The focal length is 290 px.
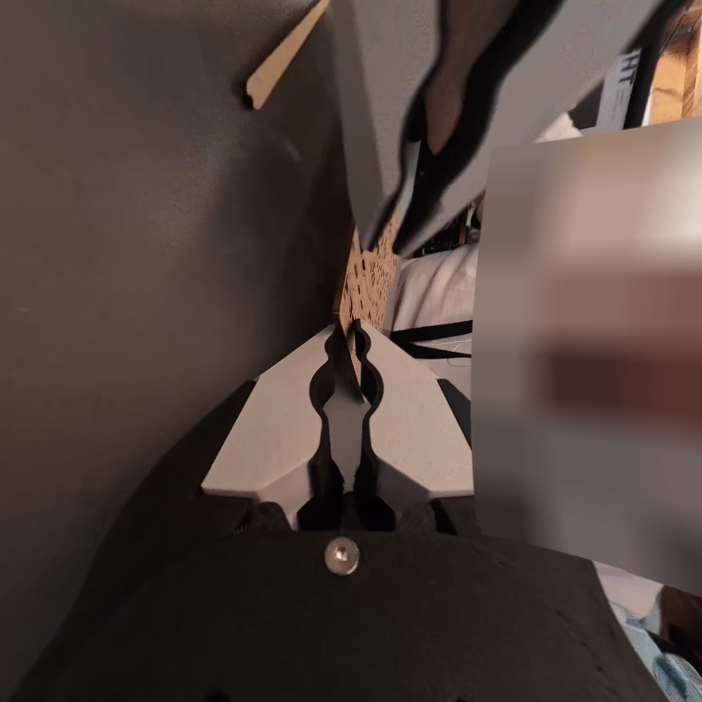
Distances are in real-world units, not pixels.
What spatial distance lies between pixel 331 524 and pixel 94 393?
182 millimetres

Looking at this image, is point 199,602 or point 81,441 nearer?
point 199,602

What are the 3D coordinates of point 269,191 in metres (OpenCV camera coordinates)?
(-0.035, -0.069, 0.126)

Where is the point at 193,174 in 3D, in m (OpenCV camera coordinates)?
(-0.050, -0.056, 0.094)

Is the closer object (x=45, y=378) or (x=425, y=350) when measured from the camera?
(x=45, y=378)

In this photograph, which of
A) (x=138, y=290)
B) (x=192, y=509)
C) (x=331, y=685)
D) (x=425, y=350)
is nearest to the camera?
(x=331, y=685)

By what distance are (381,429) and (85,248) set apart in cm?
8.5

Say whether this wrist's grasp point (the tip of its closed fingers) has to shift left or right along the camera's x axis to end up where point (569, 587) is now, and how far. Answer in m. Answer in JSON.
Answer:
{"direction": "right", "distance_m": 0.037}

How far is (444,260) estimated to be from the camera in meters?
0.363

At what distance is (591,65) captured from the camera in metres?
0.062

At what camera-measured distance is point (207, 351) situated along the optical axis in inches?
4.20

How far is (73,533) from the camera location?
0.075m

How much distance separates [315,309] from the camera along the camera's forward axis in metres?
0.175

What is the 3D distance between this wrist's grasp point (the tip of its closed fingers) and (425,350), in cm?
17.2

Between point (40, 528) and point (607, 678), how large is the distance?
0.361 feet

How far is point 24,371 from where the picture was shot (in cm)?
6.3

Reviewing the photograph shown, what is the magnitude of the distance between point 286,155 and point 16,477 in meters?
0.143

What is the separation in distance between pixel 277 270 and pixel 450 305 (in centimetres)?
23.3

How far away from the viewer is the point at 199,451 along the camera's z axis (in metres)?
0.073

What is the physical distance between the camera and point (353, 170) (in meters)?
0.081

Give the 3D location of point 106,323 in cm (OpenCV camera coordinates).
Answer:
(-6.3, -0.7, 7.6)

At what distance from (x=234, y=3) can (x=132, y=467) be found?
15.4 cm

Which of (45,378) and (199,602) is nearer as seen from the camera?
(199,602)

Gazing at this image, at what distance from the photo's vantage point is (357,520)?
0.238 meters

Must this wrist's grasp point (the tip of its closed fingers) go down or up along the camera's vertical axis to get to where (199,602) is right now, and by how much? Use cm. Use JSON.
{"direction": "down", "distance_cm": 5.3}

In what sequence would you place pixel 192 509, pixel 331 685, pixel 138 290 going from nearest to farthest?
pixel 331 685
pixel 192 509
pixel 138 290

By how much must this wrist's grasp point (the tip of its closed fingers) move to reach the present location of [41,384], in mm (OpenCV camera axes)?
(-69, 22, -87)
